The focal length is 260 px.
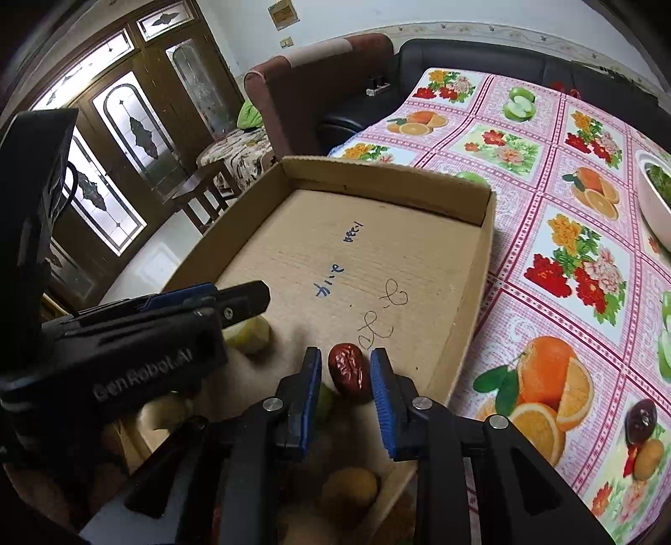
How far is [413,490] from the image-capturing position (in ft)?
0.33

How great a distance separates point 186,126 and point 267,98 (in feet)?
6.60

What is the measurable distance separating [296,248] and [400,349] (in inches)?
4.59

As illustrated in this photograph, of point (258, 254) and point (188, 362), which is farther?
point (258, 254)

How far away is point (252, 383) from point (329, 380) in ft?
0.17

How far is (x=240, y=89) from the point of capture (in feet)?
7.30

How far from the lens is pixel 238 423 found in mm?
68

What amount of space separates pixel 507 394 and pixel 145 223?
3.18 meters

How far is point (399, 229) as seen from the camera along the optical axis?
19.2cm

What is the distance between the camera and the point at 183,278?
0.617 ft

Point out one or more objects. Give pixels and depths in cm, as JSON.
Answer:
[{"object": "cardboard box", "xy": [378, 260], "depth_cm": 18.0}]

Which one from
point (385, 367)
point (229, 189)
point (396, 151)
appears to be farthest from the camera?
point (229, 189)

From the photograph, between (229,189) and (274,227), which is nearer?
(274,227)

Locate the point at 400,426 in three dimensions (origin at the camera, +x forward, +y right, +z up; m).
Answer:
(0.069, 0.017, -0.041)

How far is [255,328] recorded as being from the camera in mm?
149

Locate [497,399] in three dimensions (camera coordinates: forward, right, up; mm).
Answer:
(114, 85, -61)

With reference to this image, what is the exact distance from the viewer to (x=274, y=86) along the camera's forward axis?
0.84m

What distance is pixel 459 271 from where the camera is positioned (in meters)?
0.16
